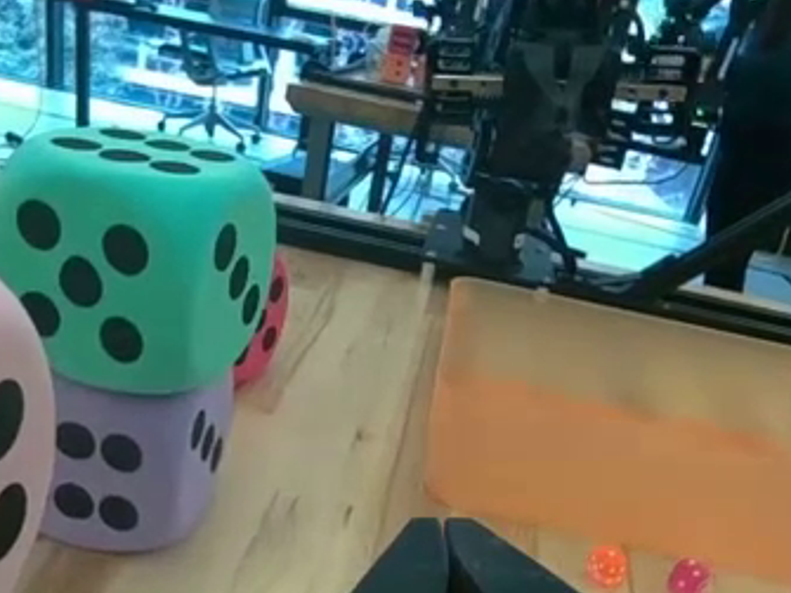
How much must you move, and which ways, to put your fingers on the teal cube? left 0.090 meters / up 0.029 meters / forward 0.153 meters
